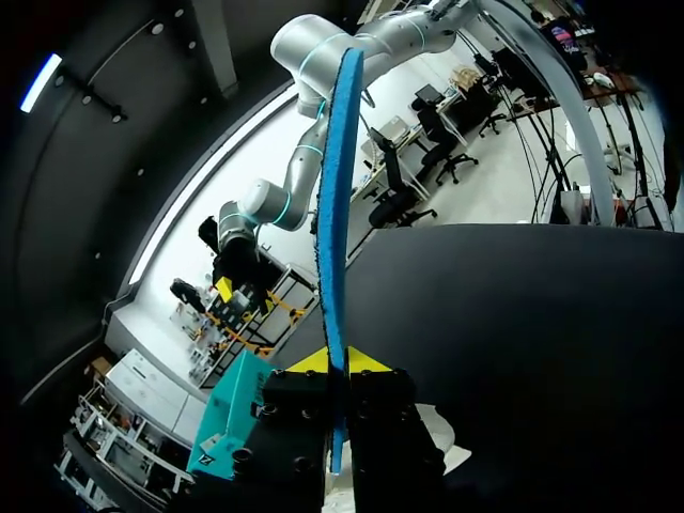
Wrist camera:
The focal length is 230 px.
The camera sees point (482, 245) at a depth of 0.4 m.
Measured from the camera, point (462, 336) is 0.3 m away.
Relative to the camera, point (217, 188) is deeper than the insole near (337, 214) by 2.8 m.
The distance between the lens and point (306, 352) is 0.7 m.
By my estimate, point (393, 187) is 2.3 m from the camera.
From the lens, point (193, 388) is about 2.4 m away.
The estimated depth of point (201, 143) from the camera is 2.4 m.
